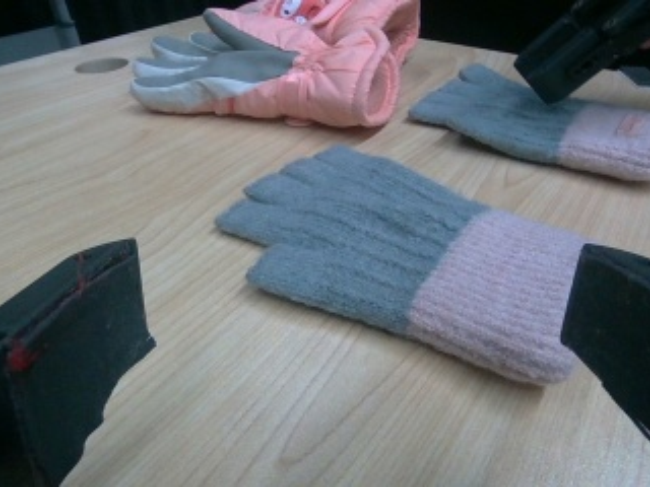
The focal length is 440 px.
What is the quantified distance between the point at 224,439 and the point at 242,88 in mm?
231

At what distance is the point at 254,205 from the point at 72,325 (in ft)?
0.482

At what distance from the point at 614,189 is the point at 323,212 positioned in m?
0.160

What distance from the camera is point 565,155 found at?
0.829 ft

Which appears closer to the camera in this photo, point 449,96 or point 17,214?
point 17,214

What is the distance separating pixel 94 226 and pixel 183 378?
0.358 ft

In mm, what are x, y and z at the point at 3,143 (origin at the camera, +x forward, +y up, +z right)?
(288, 68, -217)

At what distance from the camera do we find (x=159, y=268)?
0.190 metres

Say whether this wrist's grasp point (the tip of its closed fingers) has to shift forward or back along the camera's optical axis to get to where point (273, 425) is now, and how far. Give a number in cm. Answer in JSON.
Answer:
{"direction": "forward", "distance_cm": 2.1}

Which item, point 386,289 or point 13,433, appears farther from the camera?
point 386,289

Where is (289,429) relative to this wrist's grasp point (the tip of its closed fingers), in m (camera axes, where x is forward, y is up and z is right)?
(0.020, -0.049, -0.017)

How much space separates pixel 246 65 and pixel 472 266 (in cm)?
21.8

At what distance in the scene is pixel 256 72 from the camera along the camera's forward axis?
0.979ft

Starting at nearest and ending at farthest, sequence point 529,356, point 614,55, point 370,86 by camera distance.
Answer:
point 529,356 → point 614,55 → point 370,86

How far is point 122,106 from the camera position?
337mm

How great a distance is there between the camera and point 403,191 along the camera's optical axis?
0.218 metres

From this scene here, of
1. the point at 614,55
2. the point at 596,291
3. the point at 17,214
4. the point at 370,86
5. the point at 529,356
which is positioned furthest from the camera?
the point at 370,86

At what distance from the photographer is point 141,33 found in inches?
20.32

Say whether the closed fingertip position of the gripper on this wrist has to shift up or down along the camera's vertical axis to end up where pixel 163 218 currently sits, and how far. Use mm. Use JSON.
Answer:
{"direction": "up", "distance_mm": 20}

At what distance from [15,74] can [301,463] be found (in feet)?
1.502

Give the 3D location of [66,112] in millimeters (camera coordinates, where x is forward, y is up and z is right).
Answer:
(328, 100, -197)

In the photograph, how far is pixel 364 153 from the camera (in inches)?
10.67

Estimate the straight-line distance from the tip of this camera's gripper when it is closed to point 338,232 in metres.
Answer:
0.079

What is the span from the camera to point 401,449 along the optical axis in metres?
0.129

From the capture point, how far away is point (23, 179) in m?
0.252

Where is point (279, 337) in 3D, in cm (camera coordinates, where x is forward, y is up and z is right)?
(16.2, -3.5, -1.7)
